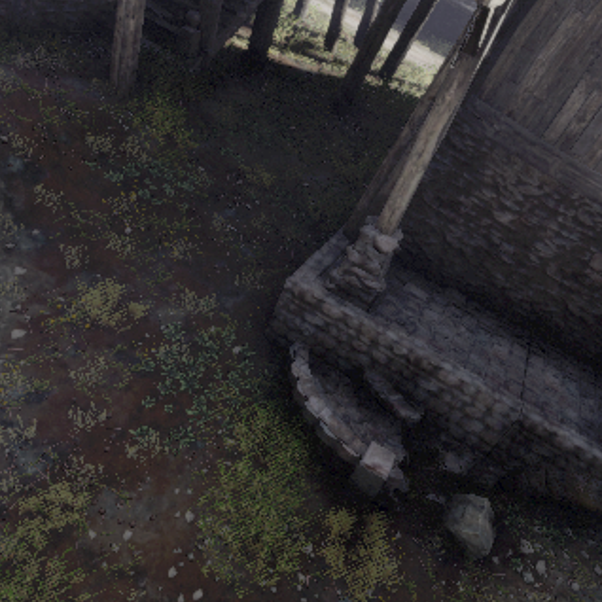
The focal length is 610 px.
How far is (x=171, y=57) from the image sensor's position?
12.9m

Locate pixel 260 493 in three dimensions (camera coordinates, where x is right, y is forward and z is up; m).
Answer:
(-0.47, 7.58, -2.40)

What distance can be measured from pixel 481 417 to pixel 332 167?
7.02m

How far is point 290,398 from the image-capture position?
355 inches

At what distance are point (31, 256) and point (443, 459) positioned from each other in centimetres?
690

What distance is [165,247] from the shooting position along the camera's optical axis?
10.6 meters

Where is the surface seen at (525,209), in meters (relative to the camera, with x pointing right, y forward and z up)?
(3.75, 9.73, 1.52)

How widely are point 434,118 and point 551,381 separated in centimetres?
482

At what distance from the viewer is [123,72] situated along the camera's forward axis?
36.6 feet

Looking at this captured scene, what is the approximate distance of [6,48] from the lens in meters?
11.0

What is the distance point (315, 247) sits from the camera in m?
11.5

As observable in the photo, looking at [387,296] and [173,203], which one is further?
[173,203]

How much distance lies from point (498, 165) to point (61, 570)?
8165 mm

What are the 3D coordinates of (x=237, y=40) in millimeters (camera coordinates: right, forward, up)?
(-1546, 16250, 6738)

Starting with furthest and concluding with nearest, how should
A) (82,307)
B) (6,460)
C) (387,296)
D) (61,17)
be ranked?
(61,17), (387,296), (82,307), (6,460)

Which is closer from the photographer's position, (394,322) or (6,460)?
(6,460)

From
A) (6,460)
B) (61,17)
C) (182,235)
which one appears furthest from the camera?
(61,17)

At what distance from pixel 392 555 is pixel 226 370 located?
141 inches

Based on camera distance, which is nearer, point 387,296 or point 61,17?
point 387,296

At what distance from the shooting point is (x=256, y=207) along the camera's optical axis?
12.0 m

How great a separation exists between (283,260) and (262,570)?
217 inches

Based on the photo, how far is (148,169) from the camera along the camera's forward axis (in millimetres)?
11042

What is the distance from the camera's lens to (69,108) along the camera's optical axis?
1057 cm
